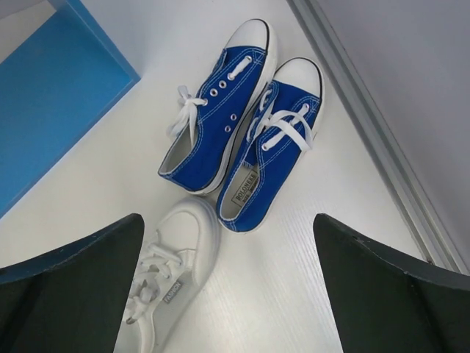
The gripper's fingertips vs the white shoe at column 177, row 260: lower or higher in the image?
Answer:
higher
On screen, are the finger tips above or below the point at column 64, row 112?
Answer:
below
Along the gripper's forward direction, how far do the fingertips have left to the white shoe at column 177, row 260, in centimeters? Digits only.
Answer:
6.2
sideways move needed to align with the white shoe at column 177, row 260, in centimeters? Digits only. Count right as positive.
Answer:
-6.3
